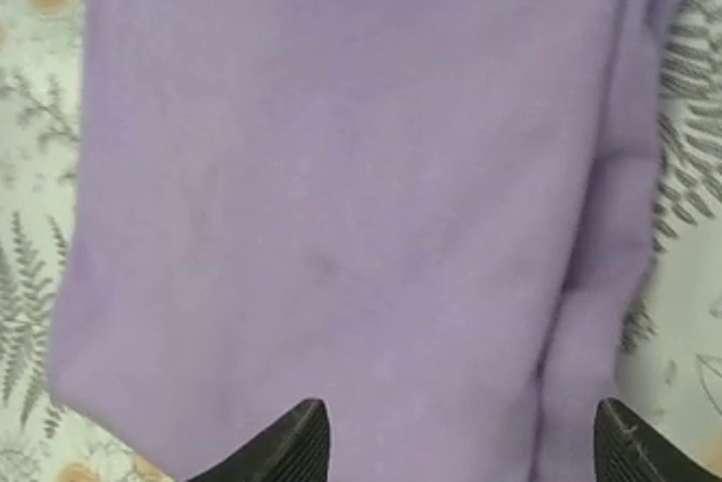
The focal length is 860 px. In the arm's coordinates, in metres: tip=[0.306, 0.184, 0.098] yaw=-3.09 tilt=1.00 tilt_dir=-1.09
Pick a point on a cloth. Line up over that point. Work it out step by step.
Cloth: pixel (367, 174)
Going straight down, the gripper lands at: (648, 382)
Error right in the image ≈ -0.067 m
Error up in the image ≈ 0.056 m
Image right, in the arm's axes = (cos(yaw), sin(yaw)) = (cos(-3.09), sin(-3.09)) = (-0.999, -0.052)
Image up, in the arm's axes = (-sin(yaw), cos(yaw)) = (0.052, -0.999)
Move = error right · image right + error up · image up = -0.067 · (-0.999, -0.052) + 0.056 · (0.052, -0.999) = (0.070, -0.052) m
Target = tip + move = (0.306, 0.184) + (0.070, -0.052) = (0.376, 0.132) m
Distance to move = √(0.070² + (-0.052)²) = 0.087 m
Lined up before moving (within 0.02 m)? 0.087 ≥ 0.02, so no
